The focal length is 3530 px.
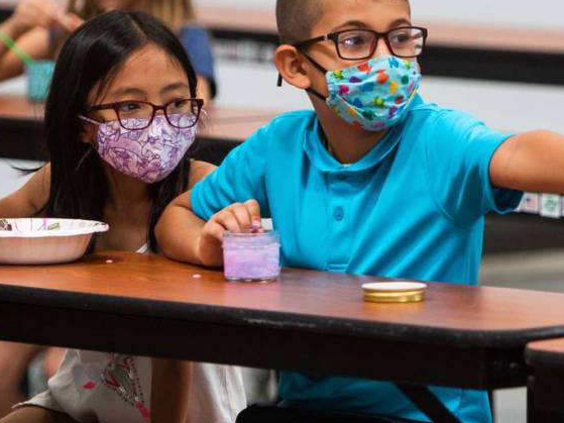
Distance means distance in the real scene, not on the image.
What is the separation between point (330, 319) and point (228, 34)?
6.82m

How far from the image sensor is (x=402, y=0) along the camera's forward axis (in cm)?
551

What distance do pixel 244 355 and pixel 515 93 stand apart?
36.4 feet

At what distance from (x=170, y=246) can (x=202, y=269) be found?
0.22 metres

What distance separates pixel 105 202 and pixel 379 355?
1716 mm

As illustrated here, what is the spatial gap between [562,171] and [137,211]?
141 cm

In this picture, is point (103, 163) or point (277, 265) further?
point (103, 163)

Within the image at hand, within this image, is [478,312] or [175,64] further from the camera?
[175,64]

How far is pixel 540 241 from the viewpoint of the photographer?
634 inches

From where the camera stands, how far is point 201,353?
16.0ft

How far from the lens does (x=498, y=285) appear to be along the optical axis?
14.6 meters

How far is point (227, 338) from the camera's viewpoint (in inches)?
189

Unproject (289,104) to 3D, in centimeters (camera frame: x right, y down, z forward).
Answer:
(3, -44, 1452)

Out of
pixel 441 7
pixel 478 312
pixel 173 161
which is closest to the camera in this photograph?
pixel 478 312

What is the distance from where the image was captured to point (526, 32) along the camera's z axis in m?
11.9

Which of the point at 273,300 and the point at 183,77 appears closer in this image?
the point at 273,300

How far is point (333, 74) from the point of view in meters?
5.43

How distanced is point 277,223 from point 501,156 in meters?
0.67

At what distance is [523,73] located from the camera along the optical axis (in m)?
10.7

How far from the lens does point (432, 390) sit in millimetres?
5322

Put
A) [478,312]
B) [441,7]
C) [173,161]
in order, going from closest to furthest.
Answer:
[478,312], [173,161], [441,7]

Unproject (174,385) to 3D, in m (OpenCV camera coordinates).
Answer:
(-0.18, 0.28, 5.74)

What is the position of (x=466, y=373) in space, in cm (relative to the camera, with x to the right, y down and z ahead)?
(24, 21, 452)
